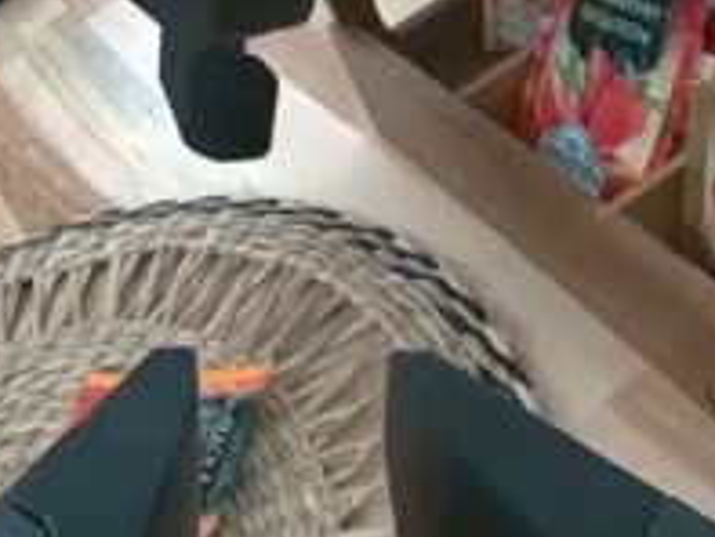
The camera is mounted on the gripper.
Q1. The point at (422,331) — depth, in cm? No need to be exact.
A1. It's about 36 cm away.

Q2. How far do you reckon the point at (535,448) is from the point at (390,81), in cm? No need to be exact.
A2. I get 32 cm.

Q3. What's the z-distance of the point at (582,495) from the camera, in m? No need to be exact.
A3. It's 0.08 m away.

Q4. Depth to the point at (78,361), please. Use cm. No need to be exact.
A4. About 42 cm.

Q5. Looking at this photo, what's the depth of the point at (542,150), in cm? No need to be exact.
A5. Looks like 35 cm.

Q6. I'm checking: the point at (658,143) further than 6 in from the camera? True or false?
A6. True

